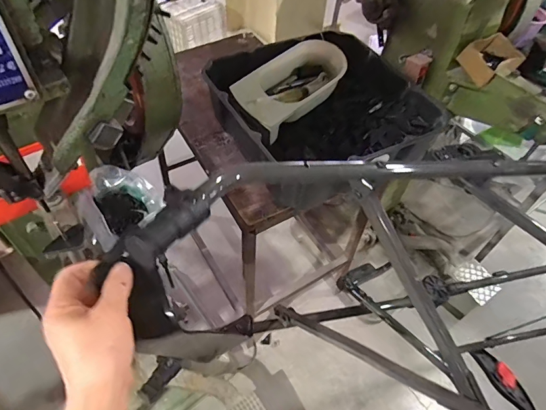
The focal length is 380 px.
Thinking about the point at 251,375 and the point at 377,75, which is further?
the point at 251,375

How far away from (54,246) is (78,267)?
0.10 meters

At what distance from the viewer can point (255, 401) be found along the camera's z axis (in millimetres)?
1113

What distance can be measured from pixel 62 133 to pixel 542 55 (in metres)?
1.22

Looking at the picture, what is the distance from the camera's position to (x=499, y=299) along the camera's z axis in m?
1.63

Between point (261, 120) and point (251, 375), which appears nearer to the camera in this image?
point (261, 120)

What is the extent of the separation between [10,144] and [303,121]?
27.15 inches

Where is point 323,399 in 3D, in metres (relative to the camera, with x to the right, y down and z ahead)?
(0.165, 0.630, 1.249)

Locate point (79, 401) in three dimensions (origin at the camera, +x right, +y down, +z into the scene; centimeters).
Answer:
(-14.3, 14.5, 28.4)

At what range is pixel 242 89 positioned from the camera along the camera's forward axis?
0.86 meters

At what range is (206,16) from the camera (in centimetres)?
199.7

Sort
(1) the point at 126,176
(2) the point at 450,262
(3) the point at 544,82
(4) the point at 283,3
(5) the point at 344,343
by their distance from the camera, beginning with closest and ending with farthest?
(5) the point at 344,343 → (1) the point at 126,176 → (3) the point at 544,82 → (2) the point at 450,262 → (4) the point at 283,3

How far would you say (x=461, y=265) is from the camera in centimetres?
149.7

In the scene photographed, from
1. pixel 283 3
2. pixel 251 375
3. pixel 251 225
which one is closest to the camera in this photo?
pixel 251 225

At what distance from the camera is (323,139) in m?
0.85

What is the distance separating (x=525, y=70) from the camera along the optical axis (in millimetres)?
1100

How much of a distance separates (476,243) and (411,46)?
1016 mm

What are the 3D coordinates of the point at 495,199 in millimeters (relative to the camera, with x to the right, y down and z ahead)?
(262, -7, 452)

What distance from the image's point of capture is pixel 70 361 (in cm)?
30.5

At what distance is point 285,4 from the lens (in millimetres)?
1798

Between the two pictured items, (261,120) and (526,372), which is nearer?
(261,120)

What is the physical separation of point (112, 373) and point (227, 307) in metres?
1.19

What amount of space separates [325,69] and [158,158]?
78.1 cm
